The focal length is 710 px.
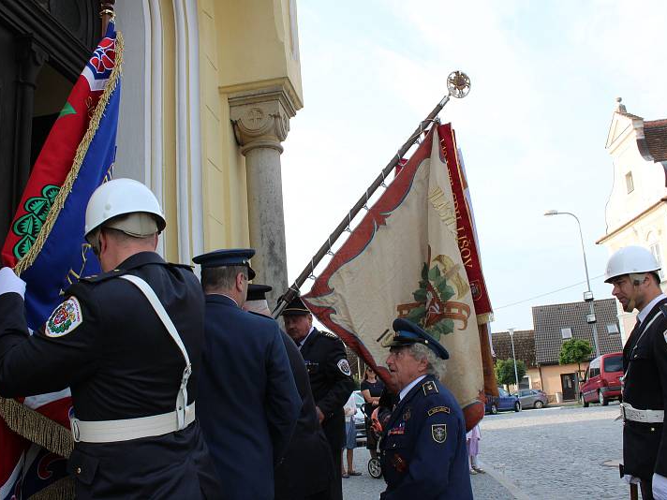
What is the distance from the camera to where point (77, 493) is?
7.06ft

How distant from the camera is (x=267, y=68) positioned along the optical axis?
6119 mm

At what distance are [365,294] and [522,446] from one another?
415 inches

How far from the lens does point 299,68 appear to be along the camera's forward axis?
22.9 ft

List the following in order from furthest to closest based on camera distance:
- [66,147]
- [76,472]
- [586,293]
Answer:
1. [586,293]
2. [66,147]
3. [76,472]

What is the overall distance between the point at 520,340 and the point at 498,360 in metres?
7.54

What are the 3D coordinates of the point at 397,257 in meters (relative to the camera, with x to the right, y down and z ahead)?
(0.43, 0.05, 4.72)

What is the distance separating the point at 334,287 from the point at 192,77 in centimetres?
228

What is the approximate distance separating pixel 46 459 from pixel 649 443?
280 centimetres

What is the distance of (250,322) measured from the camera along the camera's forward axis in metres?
3.01

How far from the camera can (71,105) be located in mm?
3017

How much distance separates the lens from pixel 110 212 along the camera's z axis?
233 centimetres

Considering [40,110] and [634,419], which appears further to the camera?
[40,110]

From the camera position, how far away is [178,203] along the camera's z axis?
532cm

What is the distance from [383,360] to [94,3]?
316cm

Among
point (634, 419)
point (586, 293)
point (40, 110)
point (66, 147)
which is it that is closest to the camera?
point (66, 147)

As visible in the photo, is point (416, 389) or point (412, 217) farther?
point (412, 217)

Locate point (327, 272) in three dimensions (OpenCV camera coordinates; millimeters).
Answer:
(-40, 150, 4613)

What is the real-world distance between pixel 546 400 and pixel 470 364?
38.5 m

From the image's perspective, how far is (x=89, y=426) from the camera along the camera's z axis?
213cm

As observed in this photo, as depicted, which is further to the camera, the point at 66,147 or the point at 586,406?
the point at 586,406

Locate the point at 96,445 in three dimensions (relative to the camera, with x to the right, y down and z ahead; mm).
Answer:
(-718, 590, 2117)

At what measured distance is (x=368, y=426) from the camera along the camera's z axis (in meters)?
10.6
